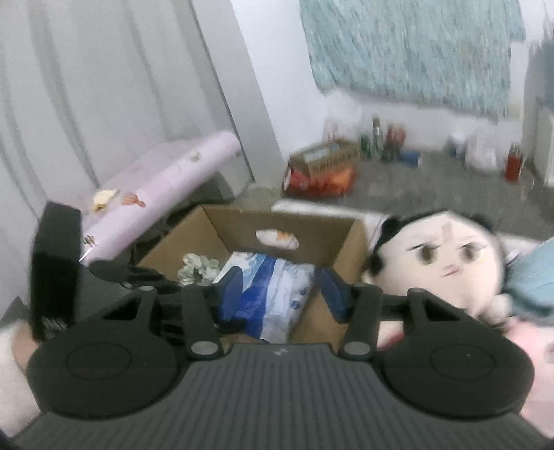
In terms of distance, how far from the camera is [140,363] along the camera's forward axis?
4.8 centimetres

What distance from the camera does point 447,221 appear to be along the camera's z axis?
0.803ft

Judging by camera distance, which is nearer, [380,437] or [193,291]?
[380,437]

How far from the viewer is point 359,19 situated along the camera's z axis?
1051 millimetres

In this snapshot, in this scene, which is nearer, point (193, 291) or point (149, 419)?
point (149, 419)

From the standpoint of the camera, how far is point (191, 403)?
41 millimetres

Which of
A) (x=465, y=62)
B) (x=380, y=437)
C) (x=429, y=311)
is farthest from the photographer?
(x=465, y=62)

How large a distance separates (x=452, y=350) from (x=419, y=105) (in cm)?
156.2

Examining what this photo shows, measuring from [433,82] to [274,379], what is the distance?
1585 mm

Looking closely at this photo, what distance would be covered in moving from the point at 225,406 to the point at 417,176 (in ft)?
5.268

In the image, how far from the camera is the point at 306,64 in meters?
1.363

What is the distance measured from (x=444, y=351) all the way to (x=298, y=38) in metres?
1.722

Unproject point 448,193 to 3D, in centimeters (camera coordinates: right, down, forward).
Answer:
(93.3, -19.0, 121.4)

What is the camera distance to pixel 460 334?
5.6 centimetres

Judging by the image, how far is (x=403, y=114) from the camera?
128.6cm

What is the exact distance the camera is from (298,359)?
0.056 metres

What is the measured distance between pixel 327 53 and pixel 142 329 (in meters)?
1.629

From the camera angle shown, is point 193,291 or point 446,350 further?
point 193,291

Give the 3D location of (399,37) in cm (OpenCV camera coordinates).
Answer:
(64.8, -104.9, 102.4)

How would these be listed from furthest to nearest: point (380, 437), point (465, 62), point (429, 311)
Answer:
point (465, 62)
point (429, 311)
point (380, 437)

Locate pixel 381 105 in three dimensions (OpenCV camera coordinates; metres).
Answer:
(0.588, -0.718, 1.321)

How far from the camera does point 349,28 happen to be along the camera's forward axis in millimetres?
1109

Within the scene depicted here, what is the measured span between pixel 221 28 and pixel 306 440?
5.273ft
